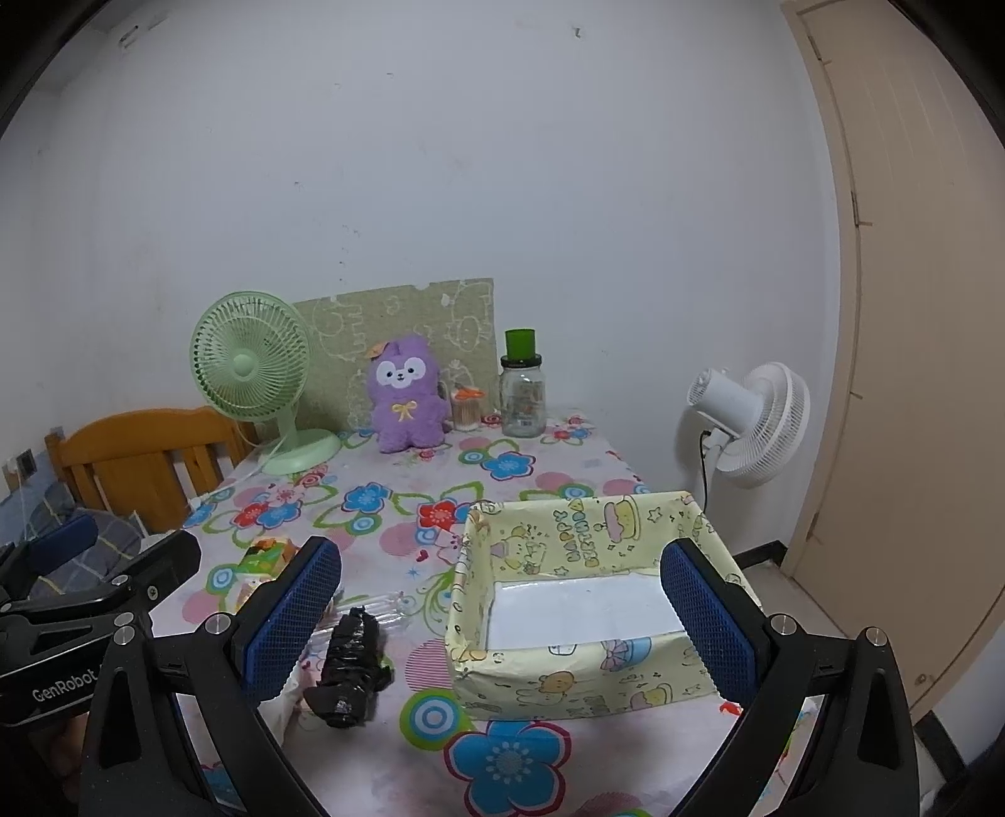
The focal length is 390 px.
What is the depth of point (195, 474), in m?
0.73
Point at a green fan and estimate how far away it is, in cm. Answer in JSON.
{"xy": [249, 341], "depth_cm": 48.6}
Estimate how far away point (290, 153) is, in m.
0.55
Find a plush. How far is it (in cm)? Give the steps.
Location: (409, 410)
Opposite edges: (371, 398), (437, 389)
Apparent span = sqrt((437 - 371)^2 + (398 - 389)^2) = 67 px
Actual span ≈ 12.1 cm
Depth = focal length * actual span / apparent span = 390 * 12.1 / 67 = 70.4 cm
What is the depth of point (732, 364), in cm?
84.5
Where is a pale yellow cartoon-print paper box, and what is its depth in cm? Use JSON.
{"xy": [584, 537], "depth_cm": 32.2}
